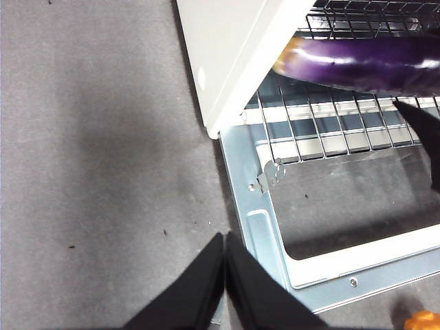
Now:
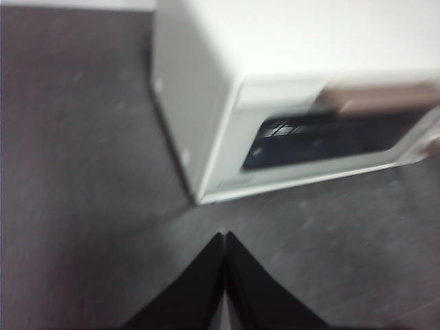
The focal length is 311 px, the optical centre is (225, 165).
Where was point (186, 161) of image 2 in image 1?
[201, 86]
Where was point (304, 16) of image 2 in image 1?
out of view
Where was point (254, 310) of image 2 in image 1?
on the gripper
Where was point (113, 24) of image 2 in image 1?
out of view
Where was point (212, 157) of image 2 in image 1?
[238, 89]
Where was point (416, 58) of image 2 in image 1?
out of view
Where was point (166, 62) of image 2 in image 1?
out of view
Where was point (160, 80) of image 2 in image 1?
out of view
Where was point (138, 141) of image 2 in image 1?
[145, 47]
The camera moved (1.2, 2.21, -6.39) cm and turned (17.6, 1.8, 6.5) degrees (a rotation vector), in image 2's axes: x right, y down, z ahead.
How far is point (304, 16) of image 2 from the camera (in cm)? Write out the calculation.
Same point in image 1: out of view, so can't triangulate
Depth by eye ≈ 28.2 cm
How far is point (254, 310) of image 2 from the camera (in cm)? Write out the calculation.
Same point in image 1: it moves with the camera, so can't triangulate
Depth by eye ≈ 8.0 cm
